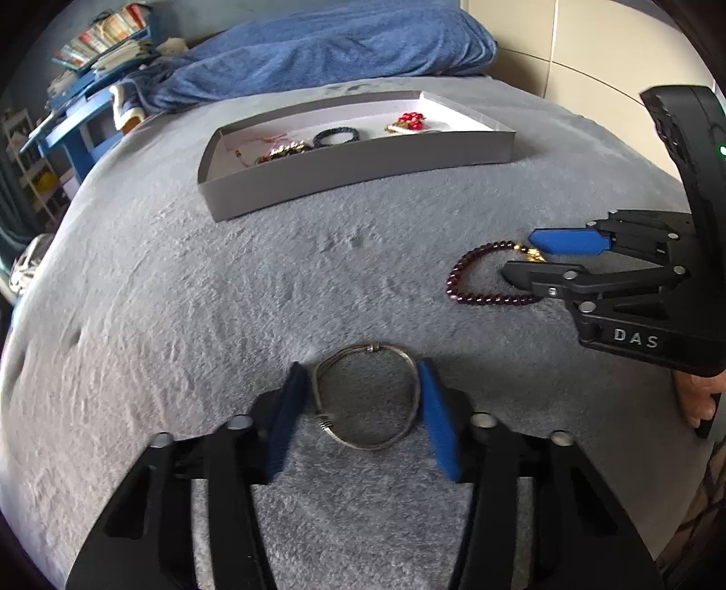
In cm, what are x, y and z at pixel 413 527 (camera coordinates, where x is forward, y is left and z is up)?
(7.5, -1.8, -8.2)

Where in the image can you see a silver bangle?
(368,395)

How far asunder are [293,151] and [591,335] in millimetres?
270

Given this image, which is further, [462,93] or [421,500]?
[462,93]

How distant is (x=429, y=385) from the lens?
0.326 feet

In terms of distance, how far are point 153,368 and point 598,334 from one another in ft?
0.701

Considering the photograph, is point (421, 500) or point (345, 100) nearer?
point (421, 500)

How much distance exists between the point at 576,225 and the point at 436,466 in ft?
0.705

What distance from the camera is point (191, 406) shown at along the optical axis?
10.5 cm

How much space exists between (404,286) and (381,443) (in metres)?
0.079

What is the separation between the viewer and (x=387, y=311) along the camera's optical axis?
0.442 ft

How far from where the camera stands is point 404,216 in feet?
0.590

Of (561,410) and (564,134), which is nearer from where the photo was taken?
(561,410)

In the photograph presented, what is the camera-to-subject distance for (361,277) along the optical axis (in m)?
0.148

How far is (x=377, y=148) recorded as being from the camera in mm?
187

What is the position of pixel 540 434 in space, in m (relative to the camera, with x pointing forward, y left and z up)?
(0.090, -0.075, -0.057)

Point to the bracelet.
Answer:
(486,277)

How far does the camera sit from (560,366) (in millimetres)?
108

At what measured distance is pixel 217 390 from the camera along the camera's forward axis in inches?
4.37
